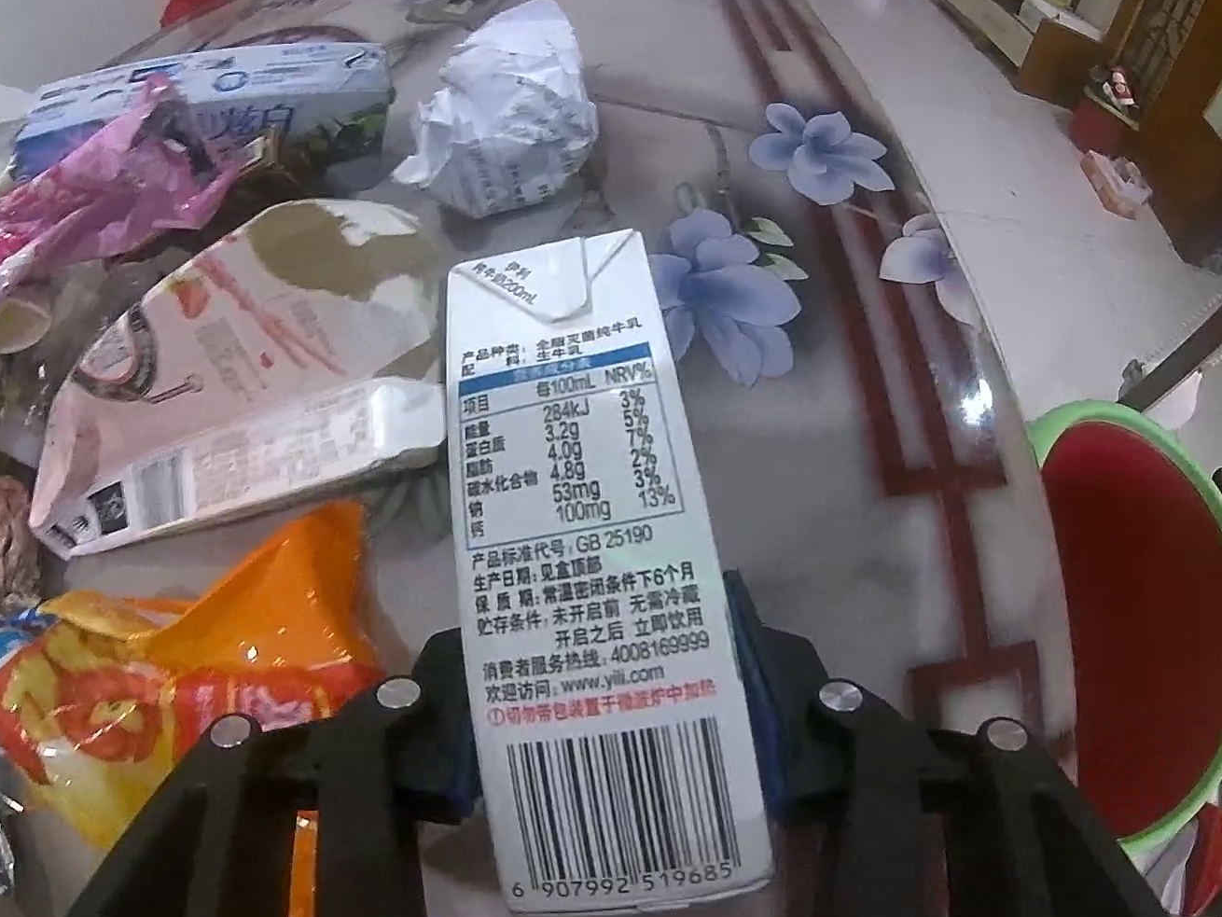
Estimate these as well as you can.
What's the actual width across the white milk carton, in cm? 3.6 cm
